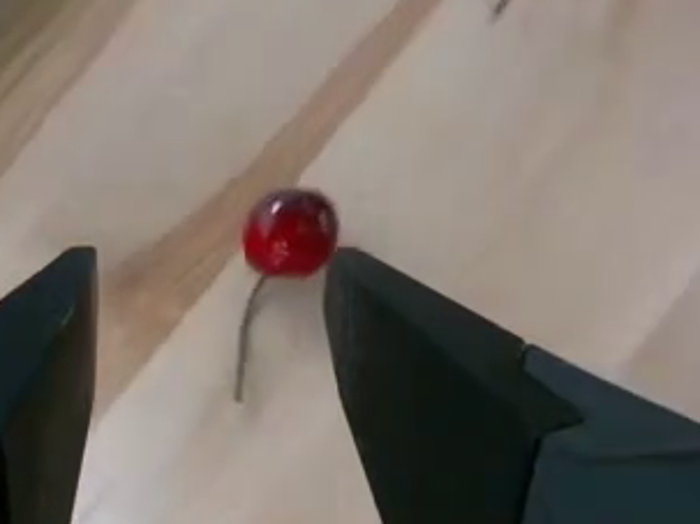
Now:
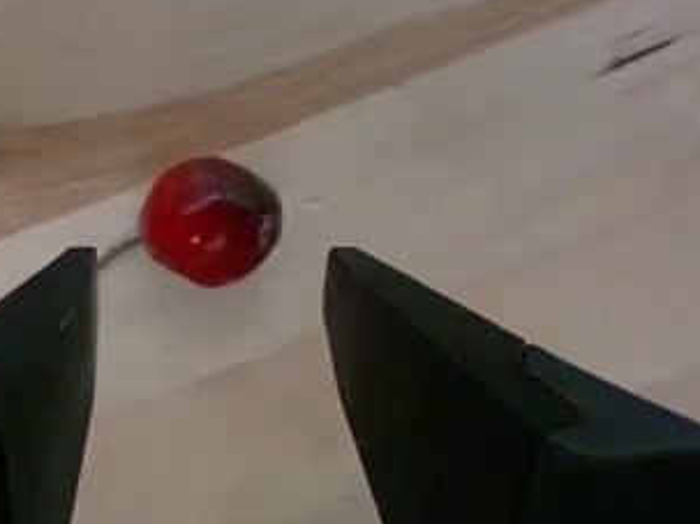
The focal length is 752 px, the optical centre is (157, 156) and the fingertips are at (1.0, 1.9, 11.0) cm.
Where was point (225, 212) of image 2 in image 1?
[288, 212]
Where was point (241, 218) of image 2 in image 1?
[303, 215]
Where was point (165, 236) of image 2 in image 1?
[259, 252]
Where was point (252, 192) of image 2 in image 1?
[305, 197]
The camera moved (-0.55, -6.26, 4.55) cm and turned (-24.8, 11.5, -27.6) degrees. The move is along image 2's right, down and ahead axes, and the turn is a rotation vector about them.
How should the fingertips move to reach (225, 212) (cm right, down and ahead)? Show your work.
In image 1: (288, 212)
Lens distortion: small
Without the rotation = (288, 212) rotated by (24.8, -11.5, 27.6) degrees = (180, -91)
Shift in y = -91 − 212 = -303 px
Pixels from centre = -91 − 156 = -247 px
Depth = (focal length × move down − pixels from centre × move ahead) / shift = (752 × (-6.26) − (-247) × 4.55) / (-303) = (-4707.52 − (-1123.85)) / (-303) = -3583.67 / (-303) = 11.8 cm
Right of the camera = (x − centre x) × depth / focal length = (225 − 157) × 11.8 / 752 = 1.1 cm
Down from the camera = (y − centre y) × depth / focal length = (212 − 156) × 11.8 / 752 = 0.9 cm
Offset = (right, down, depth) − fingertips = (1.1, 0.9, 11.8) − (1.0, 1.9, 11.0) = (0.1, -1.0, 0.8) cm
If I closed now, would that point be between the fingertips? maybe
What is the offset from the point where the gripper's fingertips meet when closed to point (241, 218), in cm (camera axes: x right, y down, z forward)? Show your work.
In image 1: (303, 215)
Lens distortion: small
Without the rotation = (303, 215) rotated by (24.8, -11.5, 27.6) degrees = (192, -80)
Shift in y = -80 − 218 = -298 px
Pixels from centre = -80 − 156 = -236 px
Depth = (focal length × move down − pixels from centre × move ahead) / shift = (752 × (-6.26) − (-236) × 4.55) / (-298) = (-4707.52 − (-1073.8)) / (-298) = -3633.72 / (-298) = 12.2 cm
Right of the camera = (x − centre x) × depth / focal length = (241 − 157) × 12.2 / 752 = 1.4 cm
Down from the camera = (y − centre y) × depth / focal length = (218 − 156) × 12.2 / 752 = 1.0 cm
Offset = (right, down, depth) − fingertips = (1.4, 1.0, 12.2) − (1.0, 1.9, 11.0) = (0.4, -0.9, 1.2) cm
If I closed now, would that point be between the fingertips? maybe
